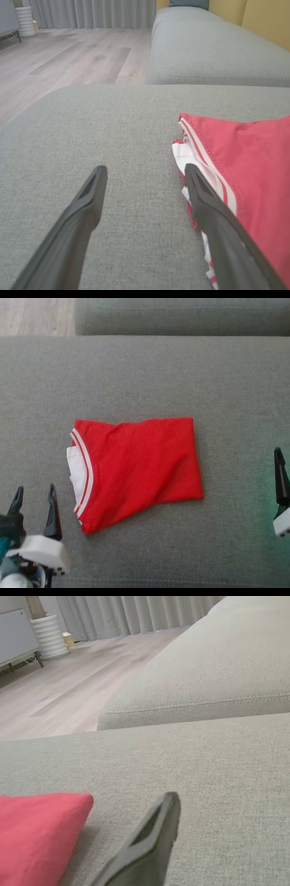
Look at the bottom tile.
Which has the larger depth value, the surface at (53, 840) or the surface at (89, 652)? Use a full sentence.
Of the surface at (53, 840) and the surface at (89, 652), the more distant from the viewpoint is the surface at (89, 652).
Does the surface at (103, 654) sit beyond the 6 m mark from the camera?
No
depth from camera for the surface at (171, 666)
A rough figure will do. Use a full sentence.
Judging by eye, the surface at (171, 666) is 0.7 m from the camera.
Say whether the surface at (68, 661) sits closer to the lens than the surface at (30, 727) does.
No
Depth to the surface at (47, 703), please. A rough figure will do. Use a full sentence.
From the viewpoint of this photo, the surface at (47, 703) is 2.2 m away.
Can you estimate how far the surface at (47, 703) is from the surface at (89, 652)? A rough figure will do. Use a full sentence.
Taking depth into account, the surface at (89, 652) and the surface at (47, 703) are 1.5 m apart.
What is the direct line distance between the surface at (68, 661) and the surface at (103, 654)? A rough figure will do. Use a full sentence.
The straight-line distance between the surface at (68, 661) and the surface at (103, 654) is 0.3 m.
